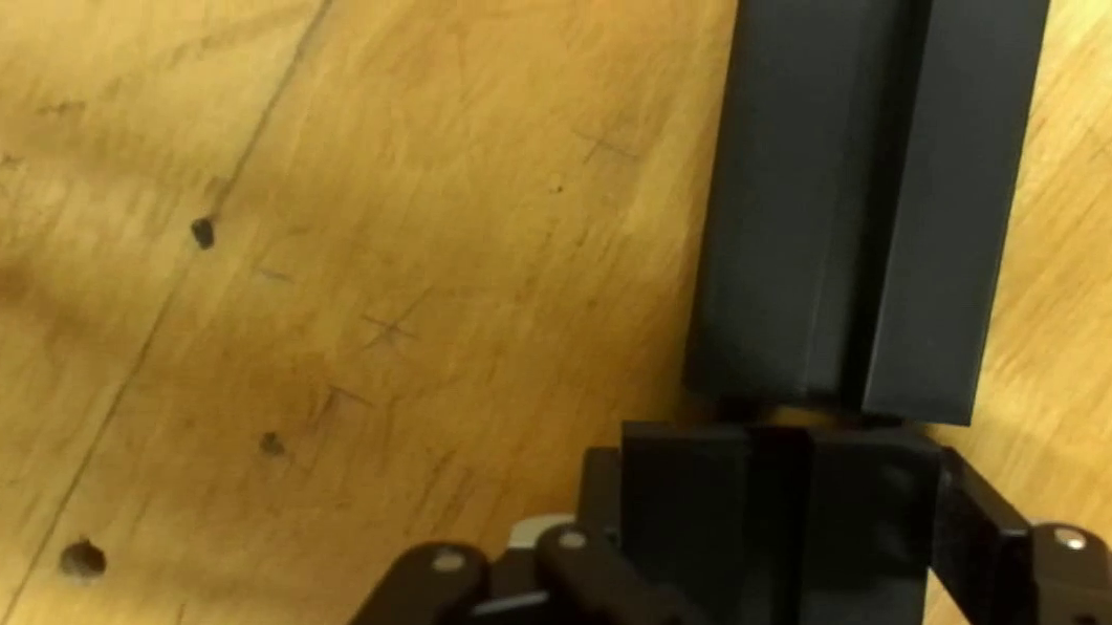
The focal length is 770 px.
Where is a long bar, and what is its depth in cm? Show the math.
Position in the image: (793, 211)
Endpoints: (713, 174), (1009, 218)
Size in the image = √((1009 - 713)² + (218 - 174)²) = 299 px
True size ≈ 6.7 cm
Distance from the camera = focal length · true size / size in the image = 770 · 6.7 / 299 = 17.3 cm
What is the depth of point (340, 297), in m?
0.17
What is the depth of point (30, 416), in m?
0.16
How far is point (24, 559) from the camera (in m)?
0.17
